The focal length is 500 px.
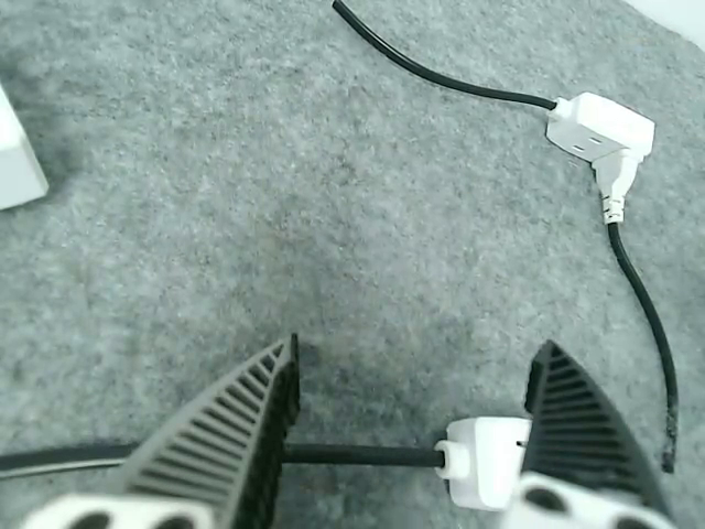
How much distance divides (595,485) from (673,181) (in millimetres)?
315

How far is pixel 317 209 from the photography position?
7.65 inches

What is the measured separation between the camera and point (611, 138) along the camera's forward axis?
257mm

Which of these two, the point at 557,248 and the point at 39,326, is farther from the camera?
the point at 557,248

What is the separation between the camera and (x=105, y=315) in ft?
0.49

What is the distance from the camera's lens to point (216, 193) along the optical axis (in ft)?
0.58

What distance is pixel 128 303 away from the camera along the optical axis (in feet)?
0.50

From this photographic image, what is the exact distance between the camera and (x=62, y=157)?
16.0 centimetres

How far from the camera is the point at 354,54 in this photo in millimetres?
236

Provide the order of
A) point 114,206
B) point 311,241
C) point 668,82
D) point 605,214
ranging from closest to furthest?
point 114,206 < point 311,241 < point 605,214 < point 668,82

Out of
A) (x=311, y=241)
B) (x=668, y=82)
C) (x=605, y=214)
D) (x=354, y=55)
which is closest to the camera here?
(x=311, y=241)

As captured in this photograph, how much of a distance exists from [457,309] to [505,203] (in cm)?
6.9

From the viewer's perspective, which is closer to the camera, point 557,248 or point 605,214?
point 557,248

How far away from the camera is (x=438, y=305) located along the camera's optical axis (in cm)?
20.2

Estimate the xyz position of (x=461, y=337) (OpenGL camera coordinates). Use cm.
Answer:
(4.5, -2.9, -20.1)

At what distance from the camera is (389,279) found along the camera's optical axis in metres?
0.20

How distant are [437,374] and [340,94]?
5.06 inches

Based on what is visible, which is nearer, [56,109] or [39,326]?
[39,326]

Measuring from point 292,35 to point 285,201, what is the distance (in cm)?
8.6

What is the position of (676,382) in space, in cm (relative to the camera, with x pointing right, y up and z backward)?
(16.3, -5.8, -24.8)

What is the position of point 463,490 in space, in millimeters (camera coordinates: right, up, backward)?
(37, -73, -163)

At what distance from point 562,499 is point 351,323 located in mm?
116

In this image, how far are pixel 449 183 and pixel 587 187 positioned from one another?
9.8 centimetres
